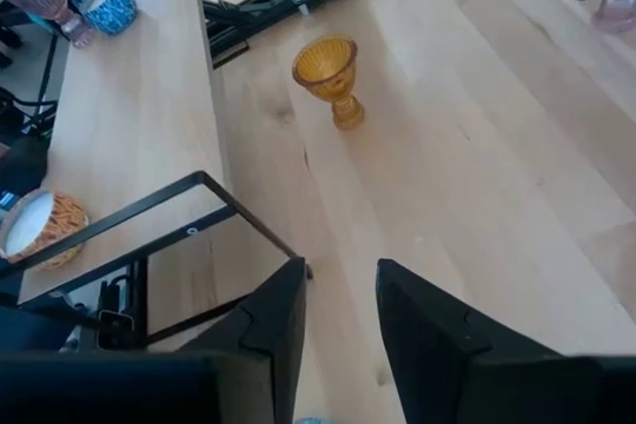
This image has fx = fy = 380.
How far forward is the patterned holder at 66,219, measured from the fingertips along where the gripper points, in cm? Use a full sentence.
Looking down the gripper's axis, the fingertips are behind the patterned holder at 66,219 by 17.1 centimetres.
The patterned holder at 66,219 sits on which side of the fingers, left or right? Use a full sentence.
To reach the patterned holder at 66,219, the hand has to go left.
